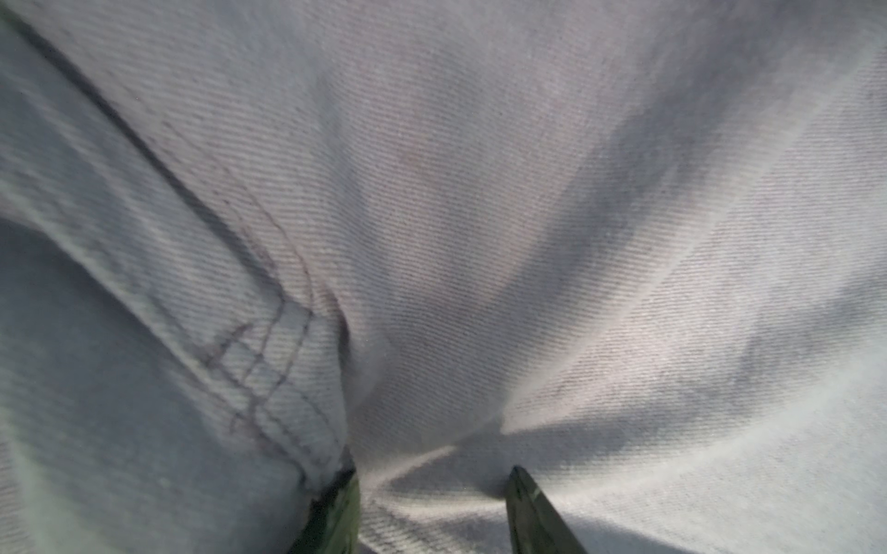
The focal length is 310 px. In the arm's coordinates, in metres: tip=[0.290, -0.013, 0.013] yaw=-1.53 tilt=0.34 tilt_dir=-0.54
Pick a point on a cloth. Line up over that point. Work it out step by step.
Cloth: pixel (460, 237)
Going straight down, the gripper lands at: (426, 466)
Error right in the picture ≈ 0.009 m
Error up in the picture ≈ 0.067 m
Picture right, in the arm's axes = (cos(yaw), sin(yaw)) = (cos(-1.53), sin(-1.53)) = (0.041, -0.999)
Picture up, in the arm's axes = (-sin(yaw), cos(yaw)) = (0.999, 0.041)
Move = error right × picture right + error up × picture up = 0.009 × (0.041, -0.999) + 0.067 × (0.999, 0.041) = (0.067, -0.006) m
Target = tip + move = (0.290, -0.013) + (0.067, -0.006) = (0.357, -0.019) m
Length of the move = √(0.067² + (-0.006)²) = 0.067 m
Lined up already (within 0.02 m)? 0.067 ≥ 0.02, so no
